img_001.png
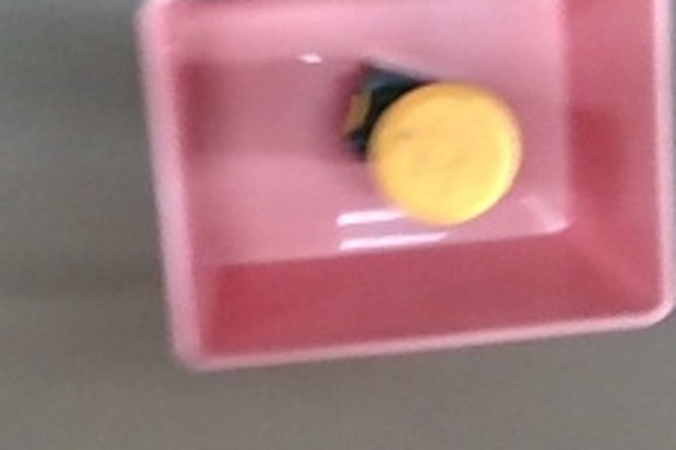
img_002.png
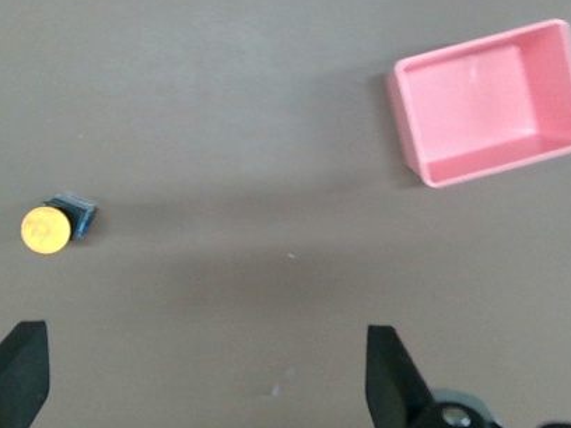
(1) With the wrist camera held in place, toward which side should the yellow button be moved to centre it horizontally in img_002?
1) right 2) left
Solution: 1
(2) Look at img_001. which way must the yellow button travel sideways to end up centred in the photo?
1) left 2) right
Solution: 1
